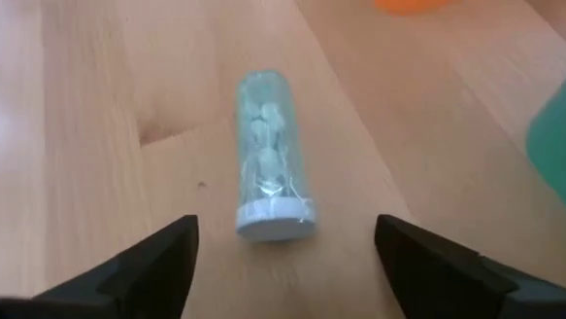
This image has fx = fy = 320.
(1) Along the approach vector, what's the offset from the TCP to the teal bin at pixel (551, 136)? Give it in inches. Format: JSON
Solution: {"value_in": 0.2}
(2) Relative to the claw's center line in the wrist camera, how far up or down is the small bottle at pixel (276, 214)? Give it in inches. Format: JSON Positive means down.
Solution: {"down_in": -0.4}
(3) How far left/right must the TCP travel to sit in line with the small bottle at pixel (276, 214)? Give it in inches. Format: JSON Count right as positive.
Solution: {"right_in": -0.3}
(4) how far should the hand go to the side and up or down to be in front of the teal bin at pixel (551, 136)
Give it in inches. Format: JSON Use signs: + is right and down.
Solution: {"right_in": 3.3, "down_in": -1.2}
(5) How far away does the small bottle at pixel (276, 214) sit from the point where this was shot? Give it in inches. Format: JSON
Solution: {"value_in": 3.7}
